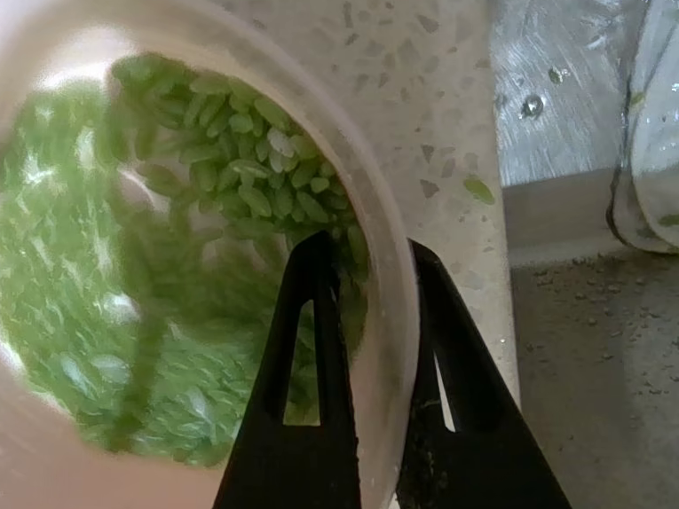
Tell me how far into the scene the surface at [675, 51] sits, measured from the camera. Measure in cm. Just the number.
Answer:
28.5
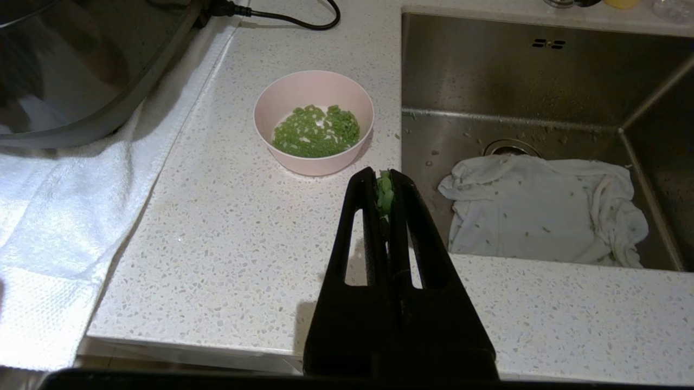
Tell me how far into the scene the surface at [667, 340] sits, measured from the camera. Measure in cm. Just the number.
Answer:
27.7
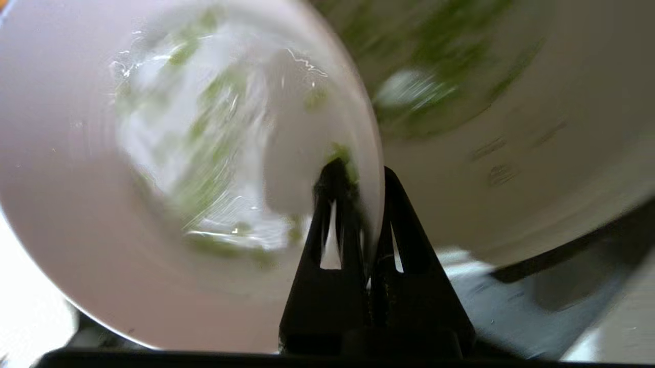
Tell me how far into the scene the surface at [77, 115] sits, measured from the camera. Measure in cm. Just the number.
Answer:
14.8
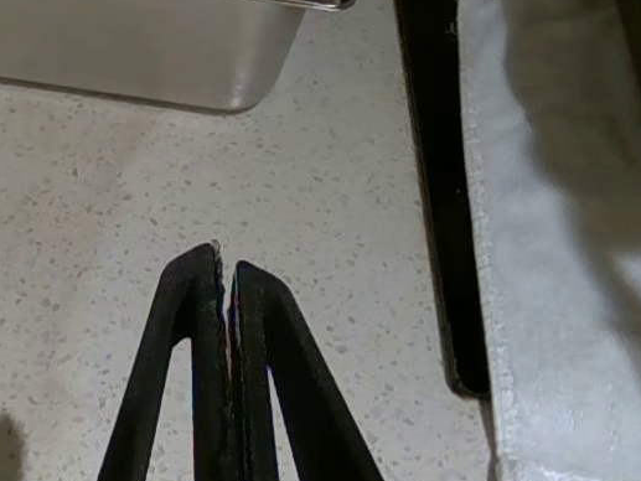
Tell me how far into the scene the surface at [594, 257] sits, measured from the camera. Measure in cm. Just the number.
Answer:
40.2
